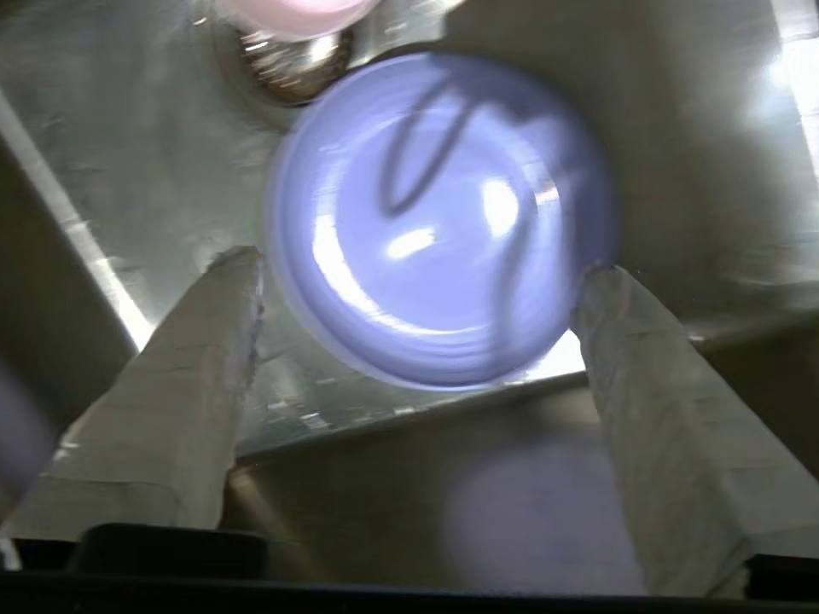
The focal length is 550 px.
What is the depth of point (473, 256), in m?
0.34
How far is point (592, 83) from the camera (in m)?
0.30
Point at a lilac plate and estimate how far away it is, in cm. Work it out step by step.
Position in the image: (389, 250)
Endpoints: (344, 360), (528, 76)
Apparent span = √((528 - 344)² + (360 - 76)²) = 338 px
True span ≈ 20.9 cm
Depth = focal length · true span / apparent span = 550 · 20.9 / 338 = 34.0 cm
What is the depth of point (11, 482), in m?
0.35
